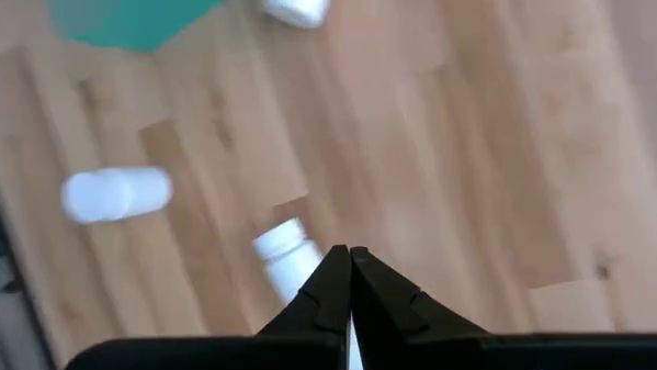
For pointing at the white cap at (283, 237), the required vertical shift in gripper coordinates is down.
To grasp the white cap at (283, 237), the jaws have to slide left.
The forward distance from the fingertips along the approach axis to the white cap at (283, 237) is 5.2 in.
